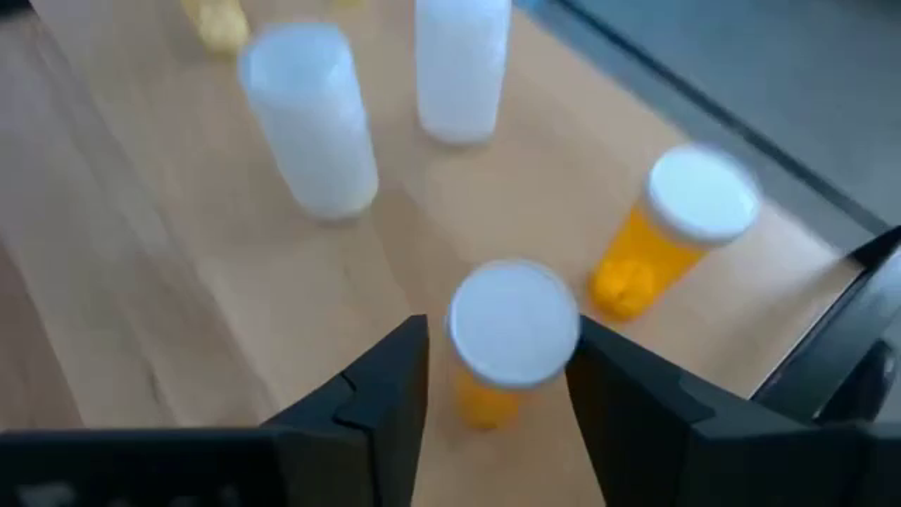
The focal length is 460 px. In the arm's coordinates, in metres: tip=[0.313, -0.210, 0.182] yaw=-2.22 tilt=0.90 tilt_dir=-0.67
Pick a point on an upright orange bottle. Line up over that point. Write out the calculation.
Upright orange bottle: at (510, 338)
Spot straight below the gripper: (504, 331)
Gap right in the picture ≈ -0.001 m
Gap up in the picture ≈ -0.008 m
Picture right, in the arm's axes = (cos(yaw), sin(yaw)) = (cos(-2.22), sin(-2.22)) = (-0.605, -0.797)
Picture up, in the arm's axes = (-sin(yaw), cos(yaw)) = (0.797, -0.605)
Move = gap right * picture right + gap up * picture up = -0.001 * (-0.605, -0.797) + (-0.008) * (0.797, -0.605) = (-0.006, 0.006) m
New position = tip + move = (0.313, -0.210) + (-0.006, 0.006) = (0.307, -0.204) m
Length of the move = sqrt((-0.006)^2 + 0.006^2) = 0.008 m
Lined up already (within 0.02 m)? 0.008 < 0.02, so yes
